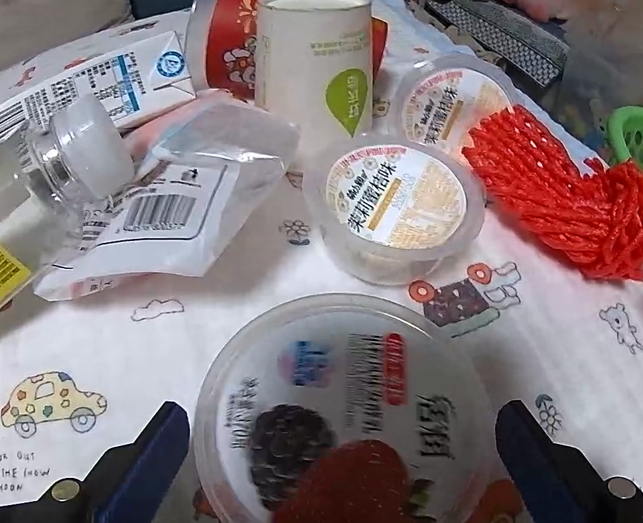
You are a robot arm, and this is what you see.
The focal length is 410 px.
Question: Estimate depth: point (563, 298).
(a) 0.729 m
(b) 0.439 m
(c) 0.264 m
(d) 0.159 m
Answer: (d)

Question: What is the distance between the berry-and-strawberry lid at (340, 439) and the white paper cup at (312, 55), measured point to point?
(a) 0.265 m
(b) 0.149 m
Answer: (b)

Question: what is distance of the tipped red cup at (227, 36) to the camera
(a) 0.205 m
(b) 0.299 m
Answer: (a)

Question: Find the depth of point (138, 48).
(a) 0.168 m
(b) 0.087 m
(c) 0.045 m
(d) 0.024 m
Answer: (a)

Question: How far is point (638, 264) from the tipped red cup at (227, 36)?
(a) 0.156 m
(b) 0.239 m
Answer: (b)

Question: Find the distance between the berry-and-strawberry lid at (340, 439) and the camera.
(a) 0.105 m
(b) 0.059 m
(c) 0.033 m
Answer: (a)

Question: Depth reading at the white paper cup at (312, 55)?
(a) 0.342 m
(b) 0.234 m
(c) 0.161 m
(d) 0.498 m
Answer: (c)

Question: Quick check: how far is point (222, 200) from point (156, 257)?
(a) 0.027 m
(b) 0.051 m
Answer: (a)

